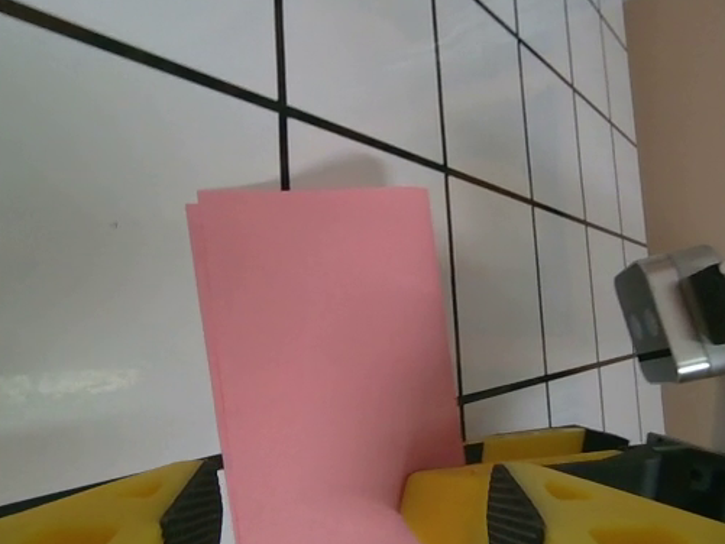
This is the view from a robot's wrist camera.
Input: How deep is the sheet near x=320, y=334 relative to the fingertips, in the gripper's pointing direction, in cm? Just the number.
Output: 8
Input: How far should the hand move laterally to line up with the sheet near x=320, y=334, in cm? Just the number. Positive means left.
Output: 1
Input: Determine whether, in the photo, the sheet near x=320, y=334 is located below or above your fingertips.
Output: above
